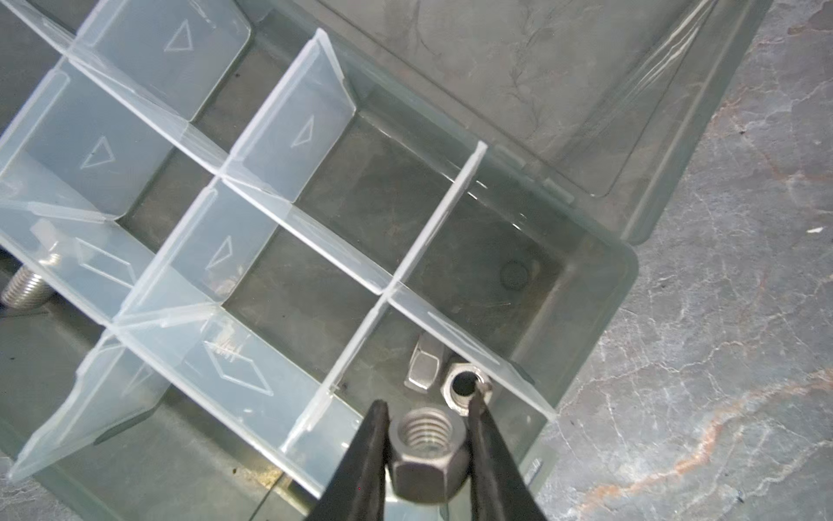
How far across, left or right, is the silver nut at pixel (429,355) from the jaws?
Answer: Right by 0.1 inches.
How far ahead along the tool axis is the silver nut at pixel (429,355) from the TCP?
Answer: 2.2 inches.
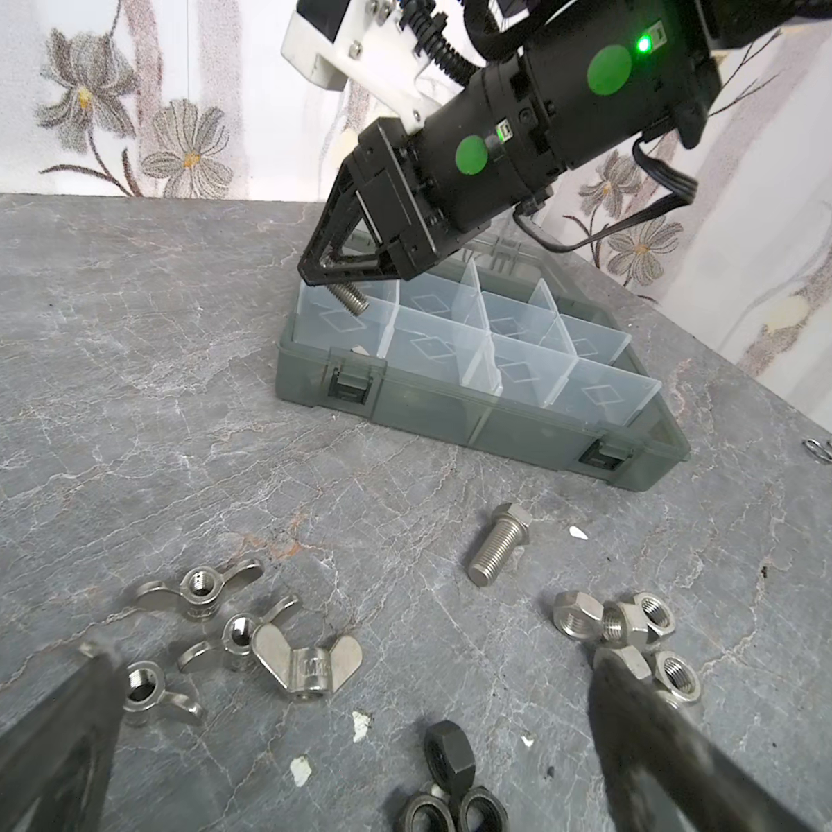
How far across, left or right, is the silver bolt at pixel (509,535) from the jaws?
Answer: Right by 3.7 inches.
How far ahead along the tool axis is the silver bolt at pixel (509,535) from the TCP?
Answer: 6.2 inches.
